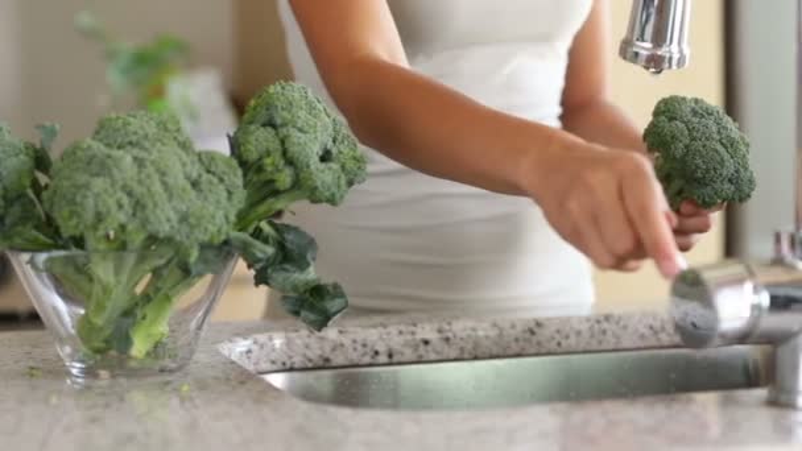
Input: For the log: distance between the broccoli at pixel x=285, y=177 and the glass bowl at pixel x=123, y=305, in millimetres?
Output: about 182 mm
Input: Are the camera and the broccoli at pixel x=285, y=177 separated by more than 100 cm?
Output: yes
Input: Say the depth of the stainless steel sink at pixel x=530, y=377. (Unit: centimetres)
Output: about 224.8 cm
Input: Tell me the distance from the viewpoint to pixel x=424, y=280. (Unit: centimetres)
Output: about 247.4 cm
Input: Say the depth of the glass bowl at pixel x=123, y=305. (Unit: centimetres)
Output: about 191.4 cm
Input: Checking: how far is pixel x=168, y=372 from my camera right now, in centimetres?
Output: about 196.0 cm
